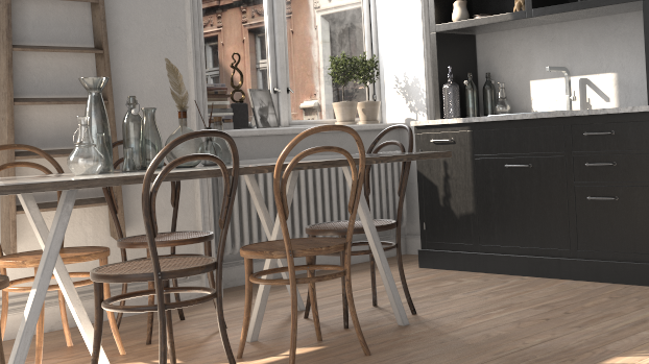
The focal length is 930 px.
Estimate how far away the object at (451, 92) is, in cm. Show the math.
Edges: (449, 66), (452, 118)
Real size ≈ 34.5 cm
Size in the image = √((452 − 449)² + (118 − 66)²) = 52 px
Distance from the camera = focal length × real size ÷ size in the image = 930 × 34.5 ÷ 52 = 617.0 cm
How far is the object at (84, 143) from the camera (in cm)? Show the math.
Edges: (84, 116), (84, 175)
Real size ≈ 21.9 cm
Size in the image = 175 − 116 = 59 px
Distance from the camera = focal length × real size ÷ size in the image = 930 × 21.9 ÷ 59 = 345.2 cm
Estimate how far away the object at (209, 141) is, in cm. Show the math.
Edges: (196, 100), (218, 158)
Real size ≈ 26.3 cm
Size in the image = √((218 − 196)² + (158 − 100)²) = 62 px
Distance from the camera = focal length × real size ÷ size in the image = 930 × 26.3 ÷ 62 = 394.5 cm
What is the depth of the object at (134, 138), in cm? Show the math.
Edges: (132, 95), (133, 170)
Real size ≈ 30.3 cm
Size in the image = √((133 − 132)² + (170 − 95)²) = 75 px
Distance from the camera = focal length × real size ÷ size in the image = 930 × 30.3 ÷ 75 = 375.7 cm
